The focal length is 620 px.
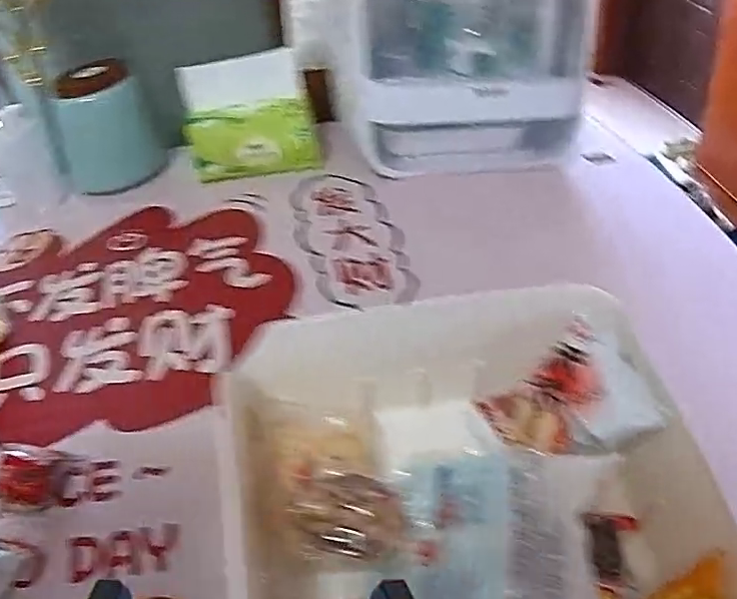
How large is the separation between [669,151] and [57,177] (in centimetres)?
238.1

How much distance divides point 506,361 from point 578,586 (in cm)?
17.3

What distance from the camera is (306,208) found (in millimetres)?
592

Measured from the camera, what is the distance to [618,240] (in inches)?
22.17

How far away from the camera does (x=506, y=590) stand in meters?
0.25

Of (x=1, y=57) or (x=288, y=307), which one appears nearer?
(x=288, y=307)

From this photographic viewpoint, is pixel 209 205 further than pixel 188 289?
Yes

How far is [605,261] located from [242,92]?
40.1cm

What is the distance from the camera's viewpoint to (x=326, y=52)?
0.64 meters

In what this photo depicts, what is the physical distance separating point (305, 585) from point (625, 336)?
235 millimetres

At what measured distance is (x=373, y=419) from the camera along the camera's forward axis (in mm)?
392

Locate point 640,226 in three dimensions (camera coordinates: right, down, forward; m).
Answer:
(0.279, -0.085, 0.584)

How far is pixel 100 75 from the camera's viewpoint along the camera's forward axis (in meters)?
0.58

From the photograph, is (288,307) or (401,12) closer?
(288,307)

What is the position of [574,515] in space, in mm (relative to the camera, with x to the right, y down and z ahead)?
(103, 98, 271)

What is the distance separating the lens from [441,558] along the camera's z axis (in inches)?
11.03

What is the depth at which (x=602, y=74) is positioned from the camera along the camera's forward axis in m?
3.06

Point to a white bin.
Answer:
(247, 468)
